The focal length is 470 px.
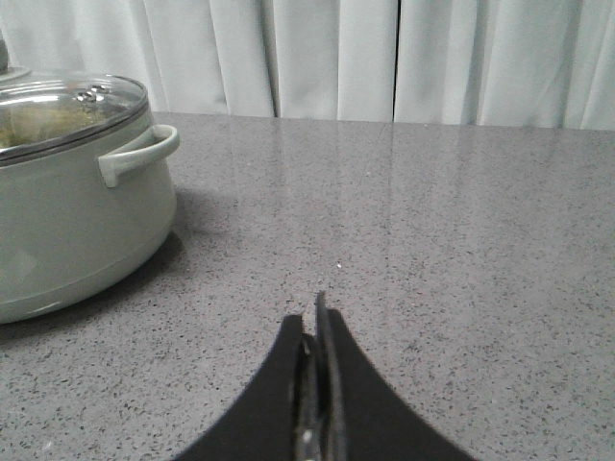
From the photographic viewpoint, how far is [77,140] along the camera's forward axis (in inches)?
12.83

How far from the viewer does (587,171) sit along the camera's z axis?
0.564 meters

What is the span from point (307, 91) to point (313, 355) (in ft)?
2.362

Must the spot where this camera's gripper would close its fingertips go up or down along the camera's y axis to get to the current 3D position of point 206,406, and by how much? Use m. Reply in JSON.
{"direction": "down", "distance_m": 0.084}

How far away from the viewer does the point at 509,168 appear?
58.2 cm

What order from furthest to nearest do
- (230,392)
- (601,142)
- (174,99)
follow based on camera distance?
1. (174,99)
2. (601,142)
3. (230,392)

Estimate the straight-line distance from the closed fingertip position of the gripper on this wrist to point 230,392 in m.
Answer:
0.210

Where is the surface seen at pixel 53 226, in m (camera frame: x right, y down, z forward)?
(-0.175, 0.005, 0.332)

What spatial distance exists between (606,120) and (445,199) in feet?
1.093

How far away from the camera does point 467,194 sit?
1.727 feet

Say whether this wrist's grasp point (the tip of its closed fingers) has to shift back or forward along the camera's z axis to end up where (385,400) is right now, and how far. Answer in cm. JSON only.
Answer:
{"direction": "back", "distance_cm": 4.0}

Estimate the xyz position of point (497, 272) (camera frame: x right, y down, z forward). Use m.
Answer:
(0.162, 0.045, 0.401)

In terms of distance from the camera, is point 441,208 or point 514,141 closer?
point 441,208

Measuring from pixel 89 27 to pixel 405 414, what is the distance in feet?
2.983

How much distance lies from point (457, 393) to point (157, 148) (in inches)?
10.40

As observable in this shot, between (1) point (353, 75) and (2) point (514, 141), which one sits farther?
(1) point (353, 75)

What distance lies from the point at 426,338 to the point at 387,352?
0.032 m

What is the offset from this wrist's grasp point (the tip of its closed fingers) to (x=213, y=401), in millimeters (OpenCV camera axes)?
(-60, 82, 182)

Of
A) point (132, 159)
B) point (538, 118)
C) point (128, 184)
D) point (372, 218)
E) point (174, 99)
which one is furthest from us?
point (174, 99)

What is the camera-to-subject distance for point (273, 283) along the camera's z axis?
0.401 metres

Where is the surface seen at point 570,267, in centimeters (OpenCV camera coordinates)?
(22.3, 4.0, 40.2)

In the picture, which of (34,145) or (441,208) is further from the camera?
(441,208)

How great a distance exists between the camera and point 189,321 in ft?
1.196

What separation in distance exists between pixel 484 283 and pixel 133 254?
28.8 cm

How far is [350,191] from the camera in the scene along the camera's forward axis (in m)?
0.547

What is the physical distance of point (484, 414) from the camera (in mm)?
281

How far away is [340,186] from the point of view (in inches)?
21.98
